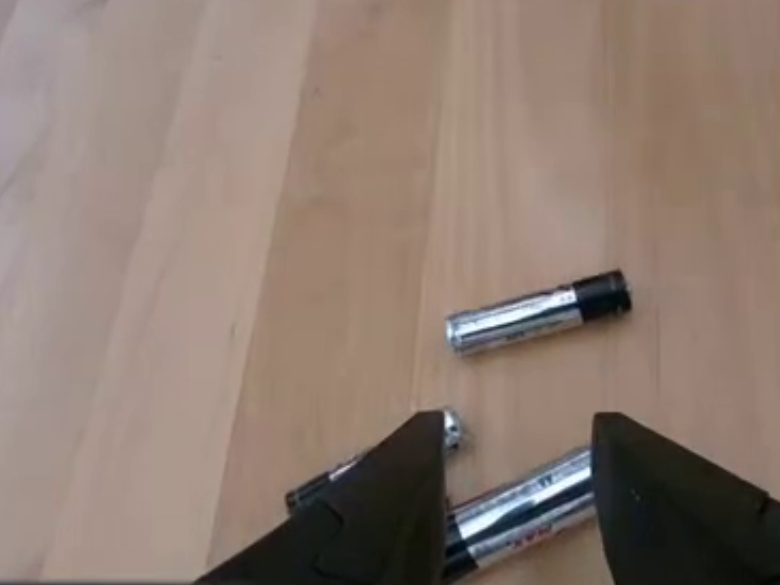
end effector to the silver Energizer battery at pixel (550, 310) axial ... 53 millimeters
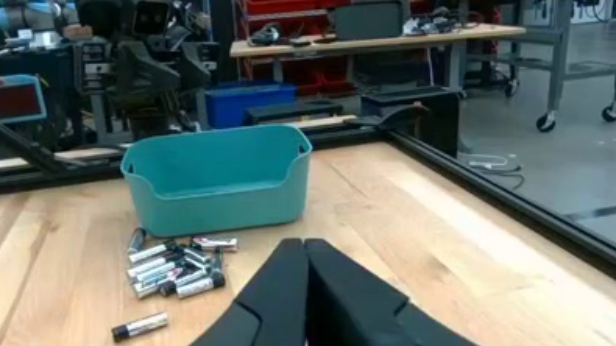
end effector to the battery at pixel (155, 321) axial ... 229 millimeters
